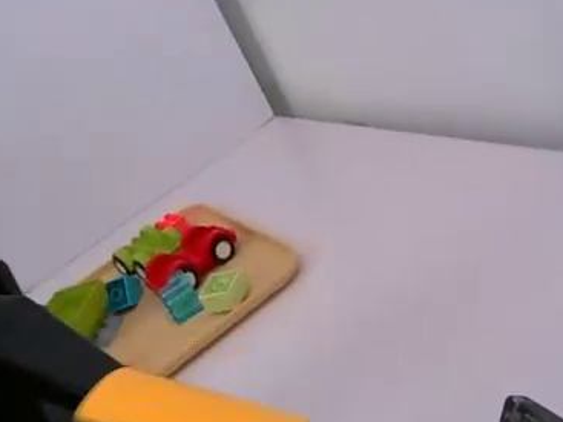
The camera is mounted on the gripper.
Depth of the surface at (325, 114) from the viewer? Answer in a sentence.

From the lens, the surface at (325, 114) is about 81.8 centimetres away.

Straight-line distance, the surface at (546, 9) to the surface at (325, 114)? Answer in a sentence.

The surface at (325, 114) lies at a distance from the surface at (546, 9) of about 38.4 centimetres.

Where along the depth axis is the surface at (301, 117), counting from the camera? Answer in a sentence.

The surface at (301, 117) sits 88.3 centimetres from the camera.

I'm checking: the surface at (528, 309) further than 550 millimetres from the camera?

No

